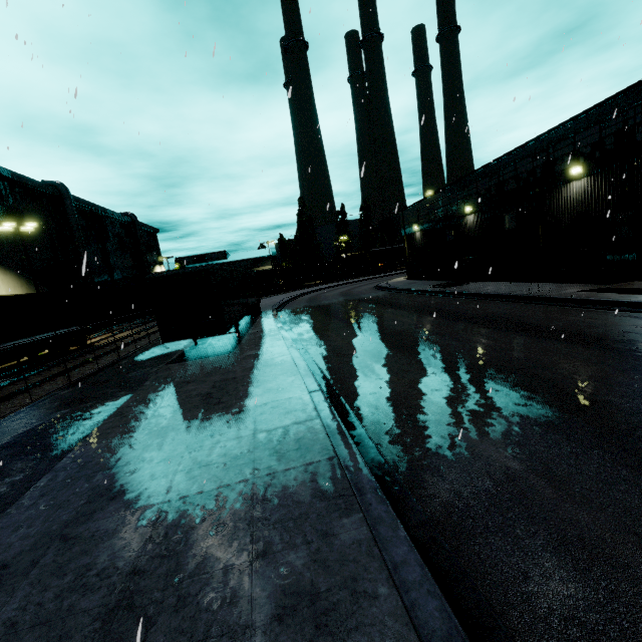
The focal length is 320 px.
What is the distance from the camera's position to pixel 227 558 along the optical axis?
3373mm

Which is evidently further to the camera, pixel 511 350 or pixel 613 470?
pixel 511 350

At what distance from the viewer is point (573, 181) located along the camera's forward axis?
624 inches

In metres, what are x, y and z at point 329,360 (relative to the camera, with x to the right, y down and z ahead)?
(0.29, 1.35, 10.95)

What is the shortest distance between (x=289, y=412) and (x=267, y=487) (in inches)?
90.6

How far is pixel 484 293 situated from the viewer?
18.2 meters

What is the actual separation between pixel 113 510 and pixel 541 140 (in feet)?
75.5

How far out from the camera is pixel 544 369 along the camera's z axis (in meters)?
7.39

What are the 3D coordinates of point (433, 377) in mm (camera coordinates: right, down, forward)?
(2807, 1410, 7984)

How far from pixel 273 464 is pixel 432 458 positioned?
243 centimetres

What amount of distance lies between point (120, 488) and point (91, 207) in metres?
46.6

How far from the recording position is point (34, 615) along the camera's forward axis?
308 cm

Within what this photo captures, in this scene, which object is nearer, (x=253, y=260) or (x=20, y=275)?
(x=20, y=275)

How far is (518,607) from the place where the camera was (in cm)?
273

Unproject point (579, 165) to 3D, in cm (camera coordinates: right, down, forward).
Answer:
(1240, -749, 1541)

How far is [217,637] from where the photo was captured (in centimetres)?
263

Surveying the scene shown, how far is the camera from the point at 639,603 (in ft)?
8.58

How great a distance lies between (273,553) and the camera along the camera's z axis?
3.34m

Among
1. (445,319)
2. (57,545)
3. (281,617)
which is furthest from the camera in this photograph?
(445,319)

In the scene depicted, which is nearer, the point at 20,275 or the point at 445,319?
the point at 445,319

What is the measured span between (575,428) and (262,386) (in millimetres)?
6595

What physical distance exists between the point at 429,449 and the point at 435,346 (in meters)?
5.95

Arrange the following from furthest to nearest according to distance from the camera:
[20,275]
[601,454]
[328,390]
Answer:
[20,275] > [328,390] > [601,454]
